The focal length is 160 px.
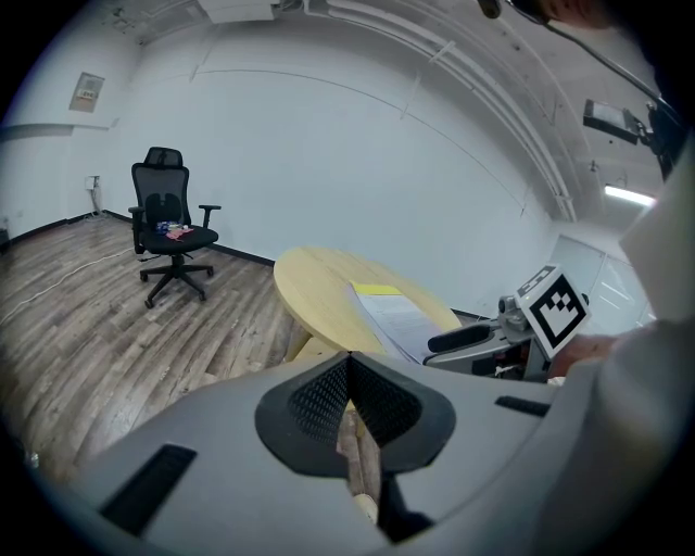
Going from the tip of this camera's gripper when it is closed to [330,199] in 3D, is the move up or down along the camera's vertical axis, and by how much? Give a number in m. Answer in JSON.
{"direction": "up", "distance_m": 0.838}

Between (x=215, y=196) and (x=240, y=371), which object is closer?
(x=240, y=371)

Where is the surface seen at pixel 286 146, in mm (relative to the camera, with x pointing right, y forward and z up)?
(-603, 1315, 1277)

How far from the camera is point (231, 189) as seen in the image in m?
1.408

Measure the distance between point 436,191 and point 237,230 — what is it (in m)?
2.310

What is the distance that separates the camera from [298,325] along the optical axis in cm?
117.8

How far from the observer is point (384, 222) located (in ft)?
5.752

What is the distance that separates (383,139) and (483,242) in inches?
78.10

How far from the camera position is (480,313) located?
103.46 inches

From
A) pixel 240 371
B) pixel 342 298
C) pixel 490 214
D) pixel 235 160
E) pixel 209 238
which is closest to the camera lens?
pixel 342 298

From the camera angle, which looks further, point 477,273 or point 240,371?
point 477,273

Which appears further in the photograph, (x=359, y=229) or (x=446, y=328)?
(x=359, y=229)

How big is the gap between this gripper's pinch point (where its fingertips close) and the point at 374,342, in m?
0.168

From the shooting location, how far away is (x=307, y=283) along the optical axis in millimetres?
360

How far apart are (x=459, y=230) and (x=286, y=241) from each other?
7.155 feet

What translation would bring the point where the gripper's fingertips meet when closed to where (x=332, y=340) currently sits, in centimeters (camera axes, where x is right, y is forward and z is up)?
(-3.0, 12.8, -4.5)

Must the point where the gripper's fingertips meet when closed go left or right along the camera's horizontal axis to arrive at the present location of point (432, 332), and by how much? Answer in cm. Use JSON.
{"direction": "right", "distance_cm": 17.4}

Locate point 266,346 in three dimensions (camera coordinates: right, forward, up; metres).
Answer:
(-0.504, 0.916, -0.449)

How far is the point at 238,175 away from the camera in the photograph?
1.359m

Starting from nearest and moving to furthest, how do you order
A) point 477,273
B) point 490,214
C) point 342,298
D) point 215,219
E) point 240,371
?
point 342,298 < point 240,371 < point 215,219 < point 490,214 < point 477,273

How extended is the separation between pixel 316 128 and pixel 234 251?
159.9cm

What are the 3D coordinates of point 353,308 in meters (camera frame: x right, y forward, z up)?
(0.012, 0.331, -0.069)

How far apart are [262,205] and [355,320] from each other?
1736mm

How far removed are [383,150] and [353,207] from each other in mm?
694

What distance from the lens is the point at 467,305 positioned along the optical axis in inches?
97.42

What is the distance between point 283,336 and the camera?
1045 millimetres

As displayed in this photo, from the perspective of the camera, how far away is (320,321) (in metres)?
0.264
